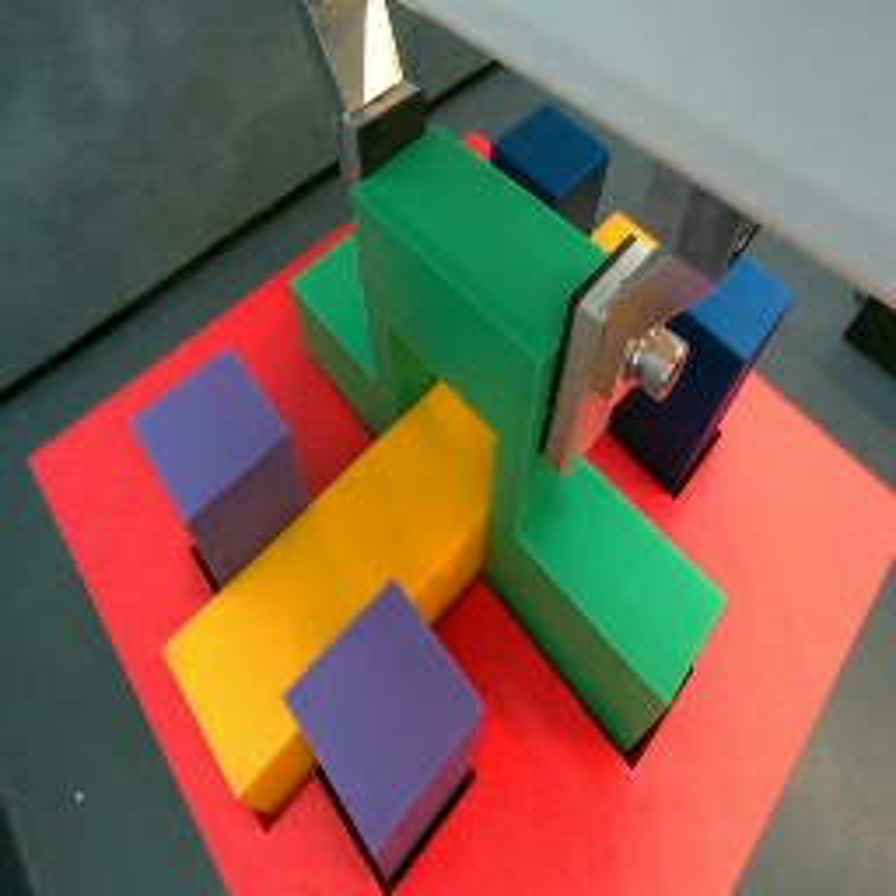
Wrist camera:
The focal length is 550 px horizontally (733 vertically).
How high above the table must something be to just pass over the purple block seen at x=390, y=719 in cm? 11.0 cm
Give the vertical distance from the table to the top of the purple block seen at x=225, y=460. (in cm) 10.9 cm
